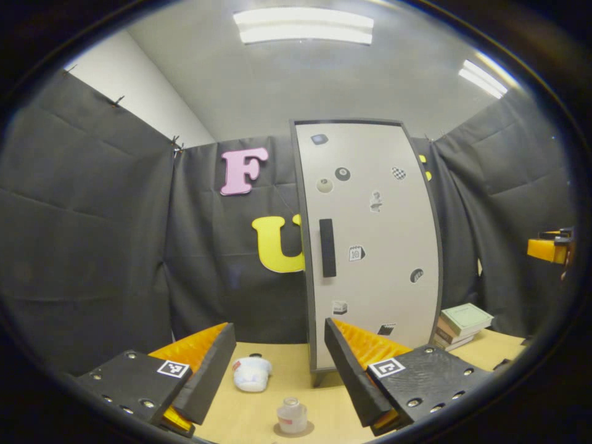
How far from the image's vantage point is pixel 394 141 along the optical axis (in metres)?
0.57

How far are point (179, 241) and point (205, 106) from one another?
2.36m

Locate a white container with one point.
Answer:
(251,374)

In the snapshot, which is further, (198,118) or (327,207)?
(198,118)

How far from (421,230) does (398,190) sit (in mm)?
153

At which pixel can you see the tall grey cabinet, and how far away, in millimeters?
[379,246], 493 millimeters

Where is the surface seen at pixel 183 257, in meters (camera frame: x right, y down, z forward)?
(-0.601, 0.217, 0.920)

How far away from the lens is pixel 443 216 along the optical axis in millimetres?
1033

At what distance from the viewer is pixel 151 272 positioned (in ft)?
2.50

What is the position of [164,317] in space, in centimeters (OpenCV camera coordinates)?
(-66.2, 56.5, 73.4)

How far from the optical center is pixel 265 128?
2713 mm

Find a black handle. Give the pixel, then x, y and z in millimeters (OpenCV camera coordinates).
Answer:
(327,248), at (79, 73, 478)

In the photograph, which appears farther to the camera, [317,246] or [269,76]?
[269,76]

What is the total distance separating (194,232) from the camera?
3.160 feet

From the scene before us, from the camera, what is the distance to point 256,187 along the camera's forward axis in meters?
1.09

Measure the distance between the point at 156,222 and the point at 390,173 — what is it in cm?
111.2

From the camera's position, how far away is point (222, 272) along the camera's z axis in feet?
3.06

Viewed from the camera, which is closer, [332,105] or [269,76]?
[269,76]

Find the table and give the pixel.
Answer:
(256, 419)

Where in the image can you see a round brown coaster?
(308, 430)

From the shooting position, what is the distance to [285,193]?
108.6 centimetres

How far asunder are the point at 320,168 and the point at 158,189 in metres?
0.96
